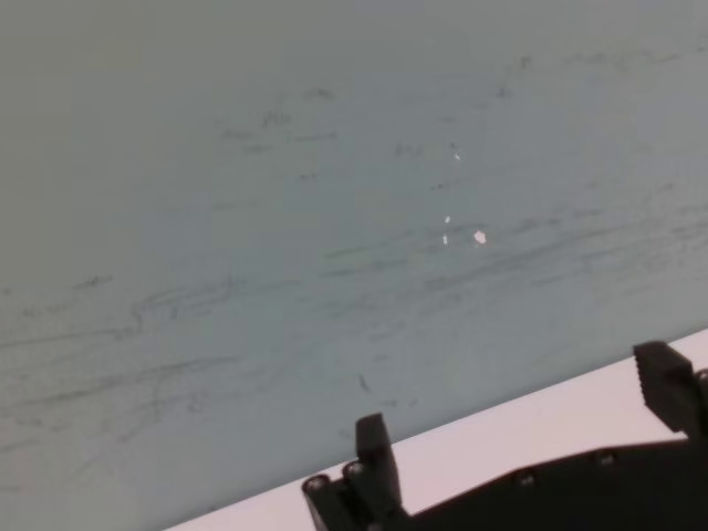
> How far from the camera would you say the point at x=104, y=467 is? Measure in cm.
41.0 cm
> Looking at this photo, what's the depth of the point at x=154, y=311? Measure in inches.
15.9 in
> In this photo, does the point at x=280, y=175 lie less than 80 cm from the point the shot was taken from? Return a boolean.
True
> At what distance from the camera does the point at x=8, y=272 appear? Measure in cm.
37.6 cm
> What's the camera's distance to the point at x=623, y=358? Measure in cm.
52.1 cm
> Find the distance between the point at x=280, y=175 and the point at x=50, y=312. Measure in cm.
15.6 cm
